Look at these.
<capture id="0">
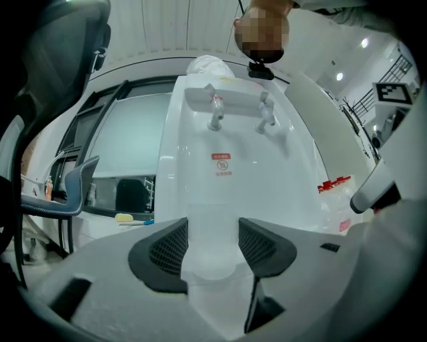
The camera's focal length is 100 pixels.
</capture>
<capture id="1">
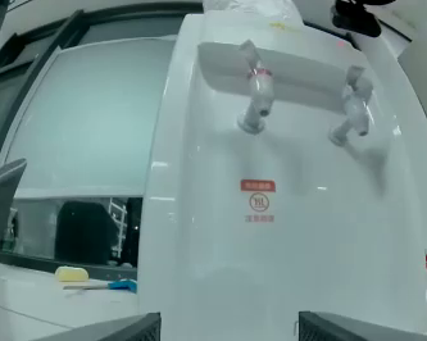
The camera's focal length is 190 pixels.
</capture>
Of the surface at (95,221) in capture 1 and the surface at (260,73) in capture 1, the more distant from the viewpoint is the surface at (95,221) in capture 1.
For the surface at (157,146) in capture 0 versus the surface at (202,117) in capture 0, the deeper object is the surface at (157,146) in capture 0.
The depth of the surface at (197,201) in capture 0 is 140 millimetres.
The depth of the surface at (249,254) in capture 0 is 71 millimetres.
